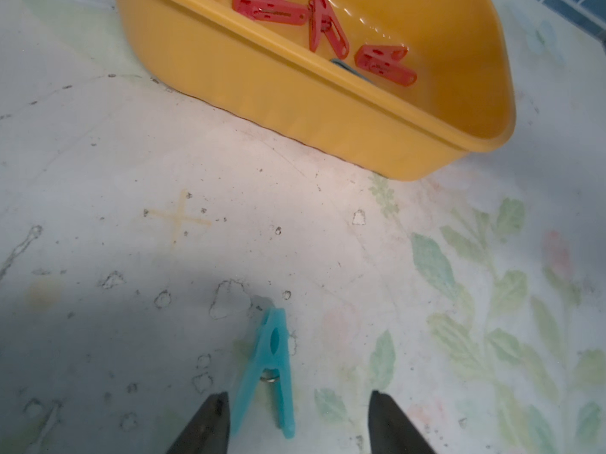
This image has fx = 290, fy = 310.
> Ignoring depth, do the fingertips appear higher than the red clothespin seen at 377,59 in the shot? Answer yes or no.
No.
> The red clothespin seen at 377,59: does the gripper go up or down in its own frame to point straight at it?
Go up.
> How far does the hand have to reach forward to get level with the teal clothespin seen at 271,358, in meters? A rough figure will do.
0.04 m more.
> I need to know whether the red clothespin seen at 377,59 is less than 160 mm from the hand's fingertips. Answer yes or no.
No
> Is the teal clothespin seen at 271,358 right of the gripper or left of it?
Left, I think.
